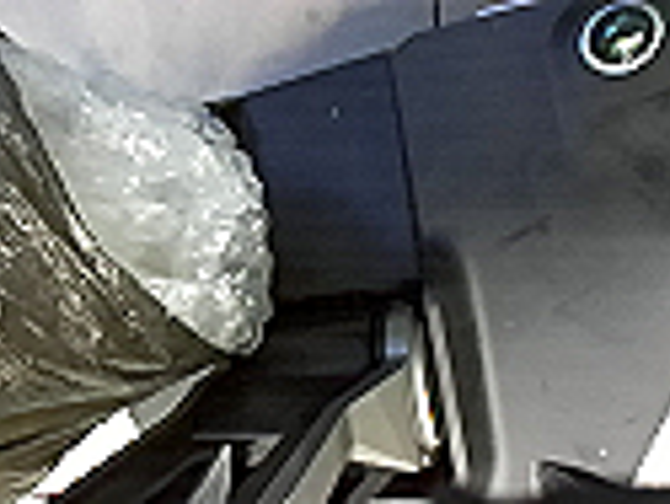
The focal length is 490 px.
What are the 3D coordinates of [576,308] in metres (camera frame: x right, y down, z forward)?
(0.191, 0.045, 0.391)

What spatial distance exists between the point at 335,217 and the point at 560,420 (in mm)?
263

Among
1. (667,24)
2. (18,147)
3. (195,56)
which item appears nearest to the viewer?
(18,147)

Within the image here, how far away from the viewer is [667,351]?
37.3 cm

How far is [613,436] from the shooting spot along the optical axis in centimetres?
38.6

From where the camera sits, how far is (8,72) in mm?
249

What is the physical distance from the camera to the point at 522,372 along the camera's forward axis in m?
0.40

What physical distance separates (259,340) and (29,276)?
0.17 metres

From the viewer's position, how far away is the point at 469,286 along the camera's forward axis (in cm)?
41.0

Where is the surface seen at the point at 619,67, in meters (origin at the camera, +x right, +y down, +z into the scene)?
(0.214, -0.140, 0.374)

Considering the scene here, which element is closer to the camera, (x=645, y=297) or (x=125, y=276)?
(x=125, y=276)

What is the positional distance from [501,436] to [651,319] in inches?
5.80

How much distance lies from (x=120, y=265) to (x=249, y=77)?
0.55m

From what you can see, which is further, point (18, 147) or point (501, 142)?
point (501, 142)

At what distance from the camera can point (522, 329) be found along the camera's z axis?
401 millimetres

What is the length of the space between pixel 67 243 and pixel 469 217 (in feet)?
0.99

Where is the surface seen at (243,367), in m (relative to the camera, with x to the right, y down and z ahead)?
(-0.069, 0.088, 0.364)

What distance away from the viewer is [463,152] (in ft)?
1.35

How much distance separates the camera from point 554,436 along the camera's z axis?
39.6 cm

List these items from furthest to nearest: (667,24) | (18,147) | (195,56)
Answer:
(195,56) > (667,24) > (18,147)

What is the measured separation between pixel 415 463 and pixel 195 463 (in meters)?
0.26

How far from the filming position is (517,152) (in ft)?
1.31

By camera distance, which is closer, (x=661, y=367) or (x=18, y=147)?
(x=18, y=147)
